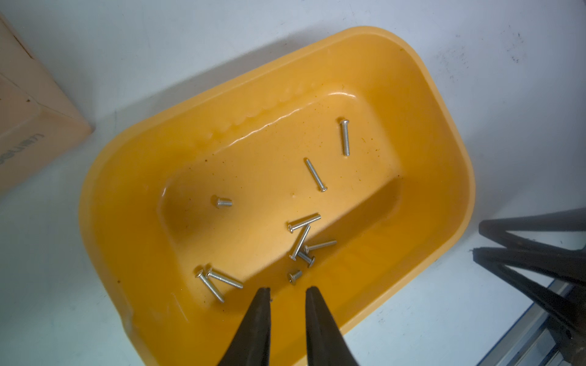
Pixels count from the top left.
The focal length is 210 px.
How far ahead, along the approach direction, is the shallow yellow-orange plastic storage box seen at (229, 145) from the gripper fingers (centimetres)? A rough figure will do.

12 cm

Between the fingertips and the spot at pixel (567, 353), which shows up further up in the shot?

the fingertips

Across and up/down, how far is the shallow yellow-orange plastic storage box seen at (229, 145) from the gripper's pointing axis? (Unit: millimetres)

left: 55 mm, up: 31 mm

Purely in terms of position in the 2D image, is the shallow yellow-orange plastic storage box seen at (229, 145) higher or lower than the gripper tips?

higher

